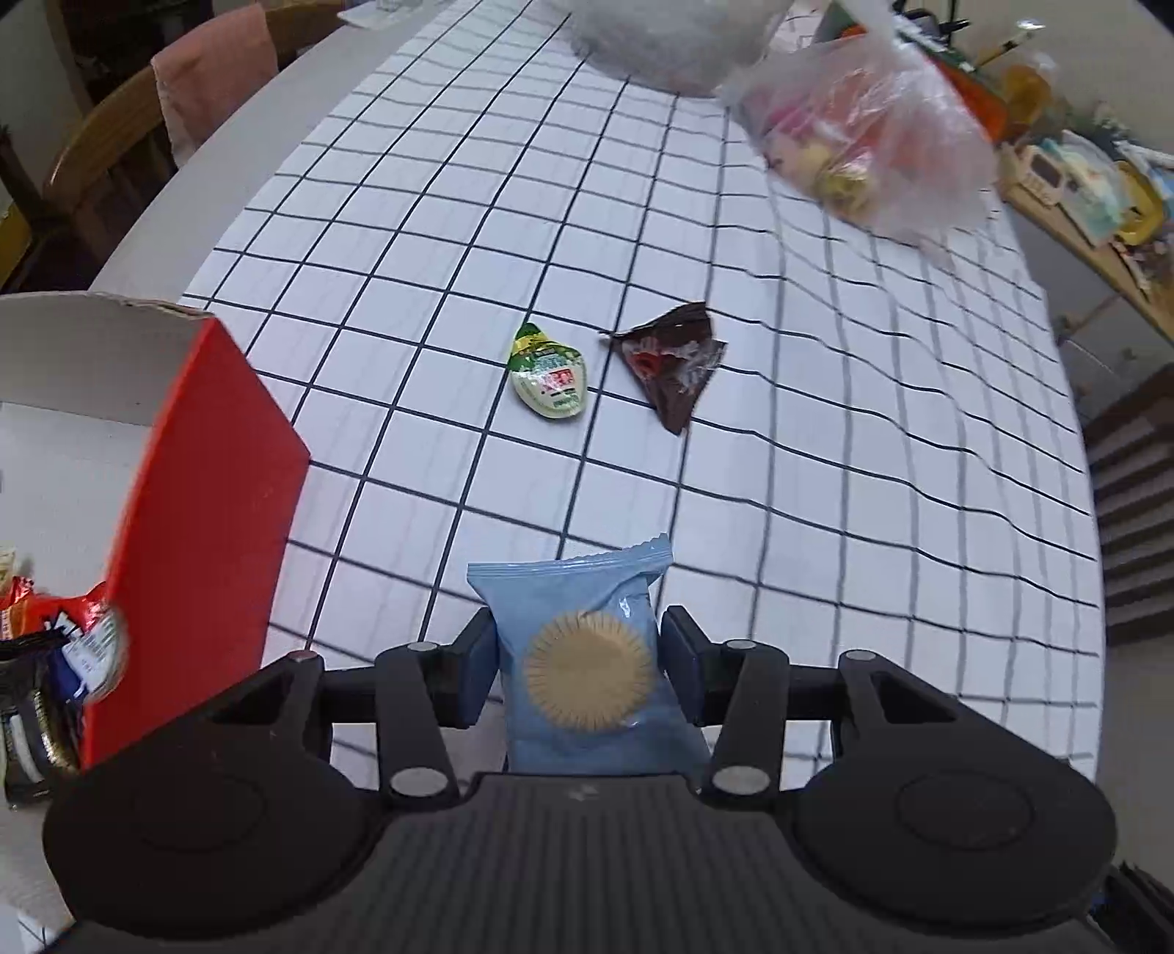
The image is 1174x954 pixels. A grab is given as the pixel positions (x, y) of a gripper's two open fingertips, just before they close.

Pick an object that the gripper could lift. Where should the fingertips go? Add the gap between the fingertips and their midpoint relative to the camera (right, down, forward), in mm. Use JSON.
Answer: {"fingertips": [[671, 302], [700, 404]], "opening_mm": 61, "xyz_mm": [51, -68, 260]}

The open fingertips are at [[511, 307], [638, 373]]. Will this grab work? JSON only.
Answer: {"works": false, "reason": "misses"}

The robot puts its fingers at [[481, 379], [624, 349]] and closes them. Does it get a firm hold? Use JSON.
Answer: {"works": false, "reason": "blocked"}

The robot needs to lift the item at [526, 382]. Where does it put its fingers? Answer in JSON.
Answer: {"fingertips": [[484, 423], [599, 335]]}

